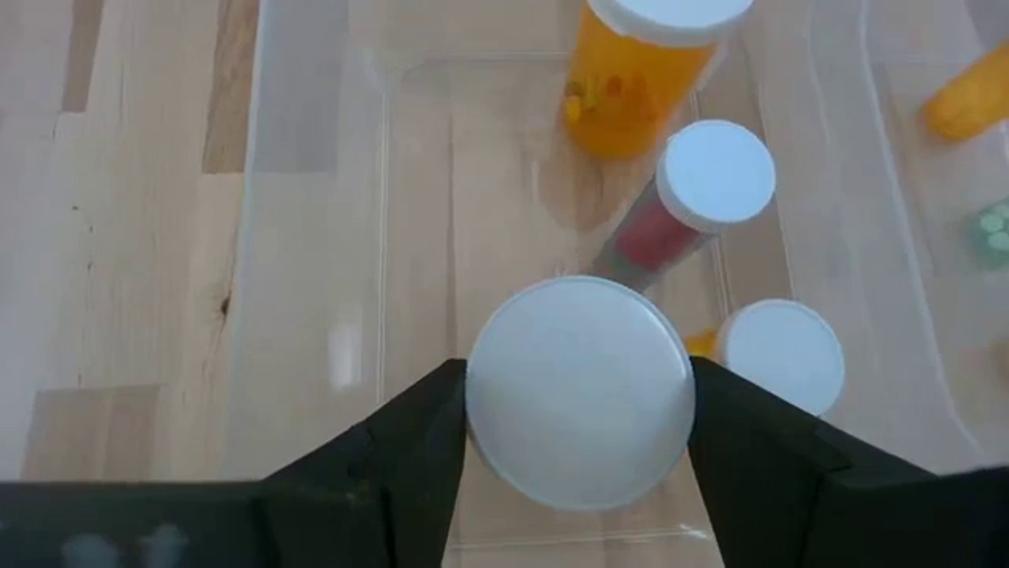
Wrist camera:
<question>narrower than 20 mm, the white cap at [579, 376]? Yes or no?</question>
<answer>no</answer>
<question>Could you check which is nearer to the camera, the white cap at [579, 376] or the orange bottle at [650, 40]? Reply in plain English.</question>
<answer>For the white cap at [579, 376] versus the orange bottle at [650, 40], closer to the camera is the white cap.</answer>
